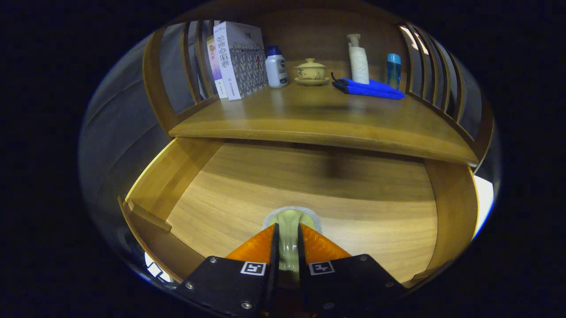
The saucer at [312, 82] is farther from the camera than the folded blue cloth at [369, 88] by 6.5cm.
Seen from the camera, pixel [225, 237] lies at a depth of 16.3cm.
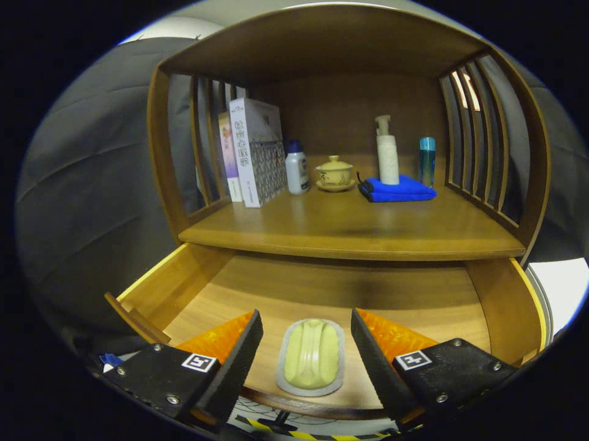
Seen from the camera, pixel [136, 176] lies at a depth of 63.1cm.
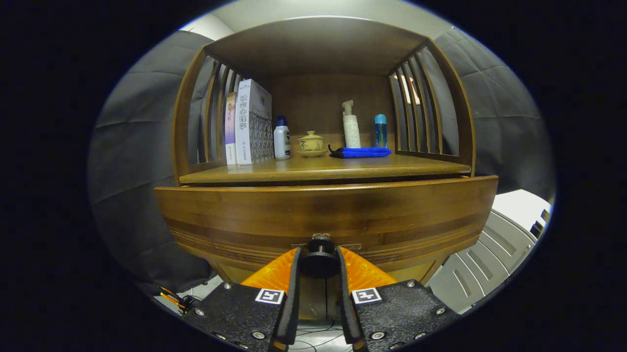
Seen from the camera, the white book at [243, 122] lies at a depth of 31.1cm.
